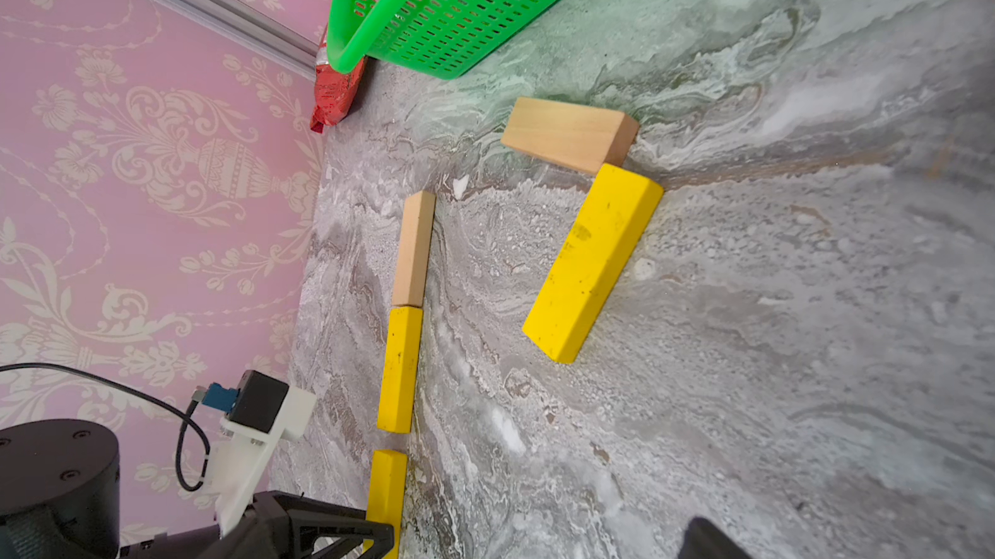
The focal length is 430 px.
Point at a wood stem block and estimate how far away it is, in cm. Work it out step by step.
Location: (414, 249)
Endpoints: (406, 306), (421, 191)
Span in pixels = √((421 − 406)² + (306 − 191)²) = 116 px
Real span ≈ 8.9 cm
Distance = focal length × real span ÷ span in pixels = 430 × 8.9 ÷ 116 = 33.0 cm
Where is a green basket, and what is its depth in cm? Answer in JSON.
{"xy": [455, 9], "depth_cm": 27.3}
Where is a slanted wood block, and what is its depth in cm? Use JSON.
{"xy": [568, 133], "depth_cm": 23.1}
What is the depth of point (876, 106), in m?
0.140
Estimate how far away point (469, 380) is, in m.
0.282
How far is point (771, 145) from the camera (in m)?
0.163
